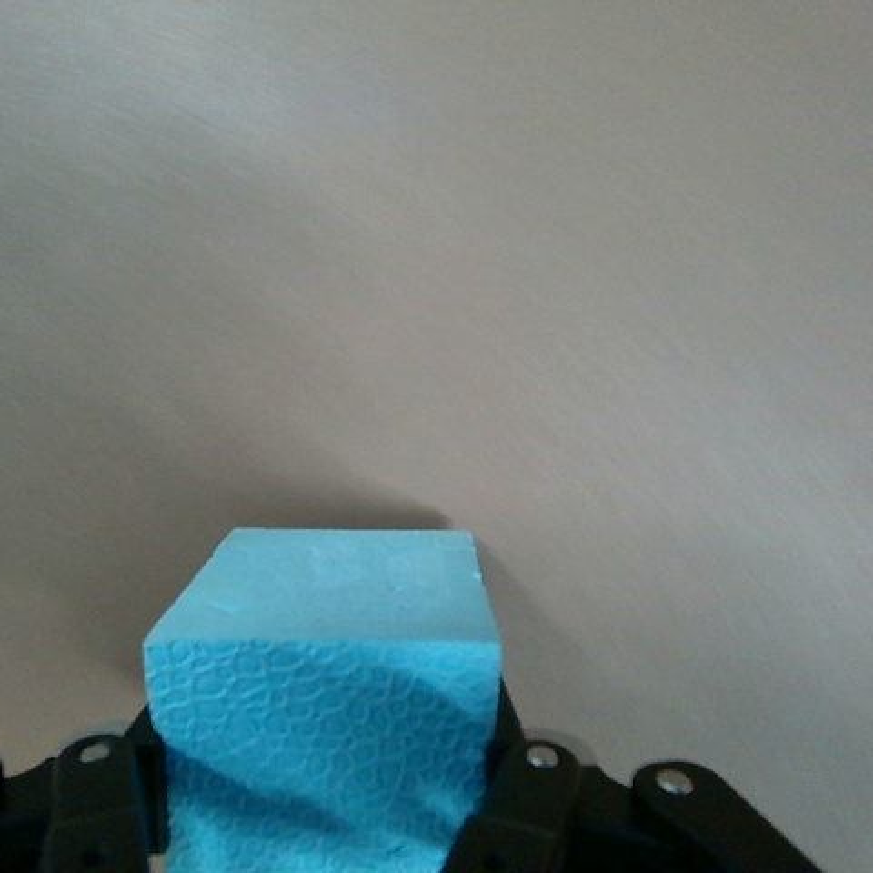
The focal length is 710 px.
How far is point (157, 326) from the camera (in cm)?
17.9
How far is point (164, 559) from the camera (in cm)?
18.6
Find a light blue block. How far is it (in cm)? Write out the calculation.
Position in the image: (324, 662)
Endpoints: (150, 701), (497, 701)
Size in pixels = 497 - 150 = 347 px
Physical size ≈ 5.6 cm
Distance from the camera = focal length × physical size / size in pixels = 710 × 5.6 / 347 = 11.5 cm
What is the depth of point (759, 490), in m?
0.179
